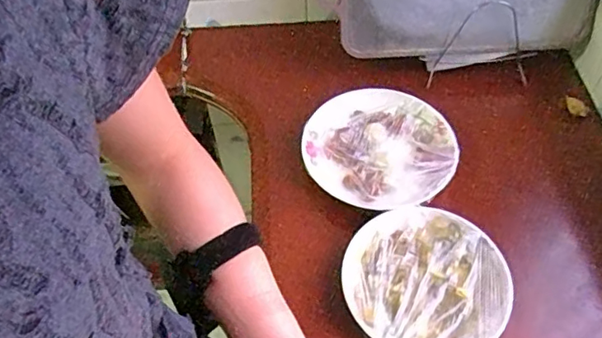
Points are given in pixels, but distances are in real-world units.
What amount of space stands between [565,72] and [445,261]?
381 mm

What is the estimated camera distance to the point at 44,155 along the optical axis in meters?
0.21

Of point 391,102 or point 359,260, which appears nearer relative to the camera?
point 359,260

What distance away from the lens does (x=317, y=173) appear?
0.69 meters

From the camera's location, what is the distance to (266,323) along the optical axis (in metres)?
0.40

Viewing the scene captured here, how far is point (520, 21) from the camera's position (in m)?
0.75

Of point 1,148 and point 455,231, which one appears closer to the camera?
point 1,148

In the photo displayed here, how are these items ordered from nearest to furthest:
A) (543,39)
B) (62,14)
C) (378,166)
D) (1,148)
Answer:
(1,148), (62,14), (378,166), (543,39)

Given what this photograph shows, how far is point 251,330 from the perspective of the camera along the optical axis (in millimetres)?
404

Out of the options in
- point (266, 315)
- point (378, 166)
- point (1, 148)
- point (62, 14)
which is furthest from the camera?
point (378, 166)

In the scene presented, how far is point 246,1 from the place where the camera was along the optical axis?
84.1 cm

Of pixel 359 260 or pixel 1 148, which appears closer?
pixel 1 148

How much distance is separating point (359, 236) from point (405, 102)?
0.698 feet

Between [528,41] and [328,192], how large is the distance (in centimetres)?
37.2

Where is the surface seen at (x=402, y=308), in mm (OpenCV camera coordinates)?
(107, 148, 569)

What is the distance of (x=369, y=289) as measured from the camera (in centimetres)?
58.8

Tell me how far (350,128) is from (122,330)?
1.625ft

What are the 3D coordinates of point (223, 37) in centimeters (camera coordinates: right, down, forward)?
(-12.5, -21.3, 87.5)

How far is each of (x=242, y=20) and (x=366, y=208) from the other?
0.40 meters

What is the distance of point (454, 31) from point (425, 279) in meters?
0.36

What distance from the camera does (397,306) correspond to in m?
0.57

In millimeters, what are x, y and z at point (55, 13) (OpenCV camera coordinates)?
(-99, -62, 217)

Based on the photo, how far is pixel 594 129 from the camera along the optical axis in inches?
29.60
